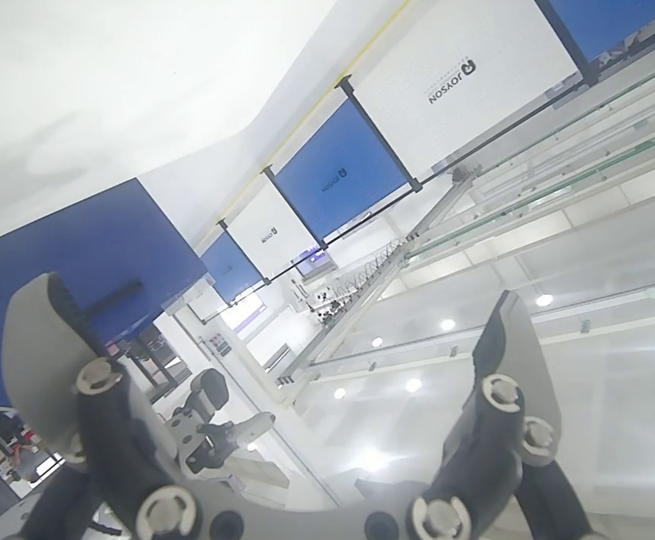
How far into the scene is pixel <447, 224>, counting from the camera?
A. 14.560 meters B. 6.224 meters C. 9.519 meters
B. 6.224 meters
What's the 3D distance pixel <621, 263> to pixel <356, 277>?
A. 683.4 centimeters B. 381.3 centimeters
B. 381.3 centimeters
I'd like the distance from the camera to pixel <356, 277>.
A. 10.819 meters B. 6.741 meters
B. 6.741 meters
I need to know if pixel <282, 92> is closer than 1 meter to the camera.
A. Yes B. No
B. No
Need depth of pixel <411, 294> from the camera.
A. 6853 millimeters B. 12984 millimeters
A. 6853 millimeters
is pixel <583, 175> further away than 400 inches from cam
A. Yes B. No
B. No
